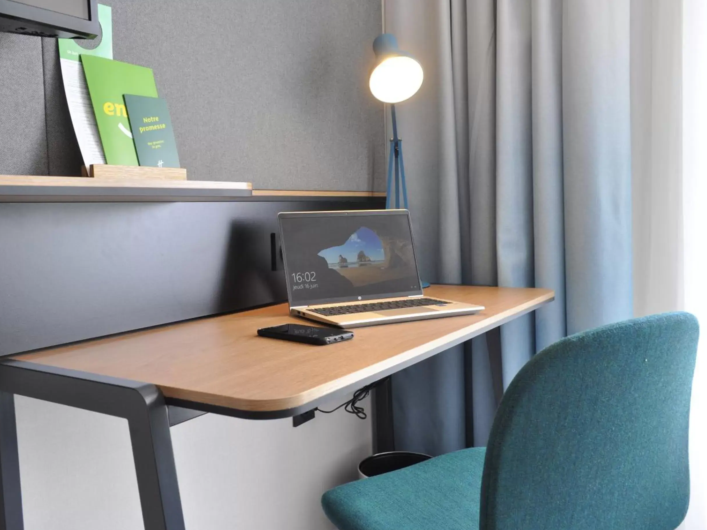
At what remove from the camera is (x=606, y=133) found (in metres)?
1.61

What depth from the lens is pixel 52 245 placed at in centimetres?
105

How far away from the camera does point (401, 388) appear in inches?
79.0

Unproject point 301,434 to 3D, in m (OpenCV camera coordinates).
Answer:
(-0.14, 0.46, 1.71)

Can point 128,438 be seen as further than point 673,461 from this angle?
Yes

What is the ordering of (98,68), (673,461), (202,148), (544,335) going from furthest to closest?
(544,335)
(202,148)
(98,68)
(673,461)

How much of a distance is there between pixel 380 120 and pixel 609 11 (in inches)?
29.2

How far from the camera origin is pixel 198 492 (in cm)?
138

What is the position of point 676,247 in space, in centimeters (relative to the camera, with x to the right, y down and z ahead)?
(78, -4, 154)

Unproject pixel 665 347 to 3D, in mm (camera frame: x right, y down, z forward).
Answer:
(392, 104, 802)

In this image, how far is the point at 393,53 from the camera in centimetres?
164

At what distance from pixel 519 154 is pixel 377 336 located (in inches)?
35.0

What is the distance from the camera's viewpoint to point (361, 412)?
1.94 m

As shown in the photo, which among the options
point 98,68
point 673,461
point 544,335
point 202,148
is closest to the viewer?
point 673,461

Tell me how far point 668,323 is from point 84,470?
1.01 metres

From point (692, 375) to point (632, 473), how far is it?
0.60ft

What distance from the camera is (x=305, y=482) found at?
5.68 feet

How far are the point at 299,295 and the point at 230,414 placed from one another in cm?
69

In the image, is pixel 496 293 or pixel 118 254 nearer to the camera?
pixel 118 254

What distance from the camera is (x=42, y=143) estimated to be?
1060mm

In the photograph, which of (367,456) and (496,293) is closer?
(496,293)

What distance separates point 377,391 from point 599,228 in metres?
0.83

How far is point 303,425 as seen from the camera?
172cm
